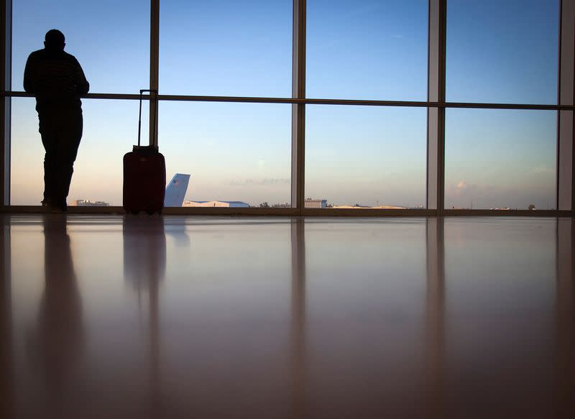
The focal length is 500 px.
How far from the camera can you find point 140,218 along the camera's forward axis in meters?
3.24

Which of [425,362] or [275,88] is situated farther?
[275,88]

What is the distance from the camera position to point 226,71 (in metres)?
5.04

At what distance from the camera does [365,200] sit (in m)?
5.18

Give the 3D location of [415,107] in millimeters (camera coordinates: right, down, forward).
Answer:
(1296, -1037, 5125)

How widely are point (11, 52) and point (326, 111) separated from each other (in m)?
3.07

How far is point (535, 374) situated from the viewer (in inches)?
8.1

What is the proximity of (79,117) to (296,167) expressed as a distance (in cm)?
202

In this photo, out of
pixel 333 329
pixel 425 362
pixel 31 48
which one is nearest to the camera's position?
pixel 425 362

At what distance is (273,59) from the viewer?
5.09 m

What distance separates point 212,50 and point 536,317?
203 inches

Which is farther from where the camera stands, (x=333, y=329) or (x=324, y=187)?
(x=324, y=187)

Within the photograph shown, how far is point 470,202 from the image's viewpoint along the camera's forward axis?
5207 mm

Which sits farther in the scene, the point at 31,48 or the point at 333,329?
the point at 31,48

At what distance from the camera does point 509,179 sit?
5387 millimetres

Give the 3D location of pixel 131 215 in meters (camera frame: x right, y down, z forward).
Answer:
(-1.16, 0.05, 3.77)

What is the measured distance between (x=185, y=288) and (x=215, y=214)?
4.42 metres

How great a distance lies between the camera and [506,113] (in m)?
5.34

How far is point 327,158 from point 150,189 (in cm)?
189

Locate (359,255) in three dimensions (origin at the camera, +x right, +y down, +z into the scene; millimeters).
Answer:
(117, 75, 822)

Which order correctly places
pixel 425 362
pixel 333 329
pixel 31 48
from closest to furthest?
1. pixel 425 362
2. pixel 333 329
3. pixel 31 48

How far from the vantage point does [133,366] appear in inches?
8.3

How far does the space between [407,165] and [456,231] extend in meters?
3.48
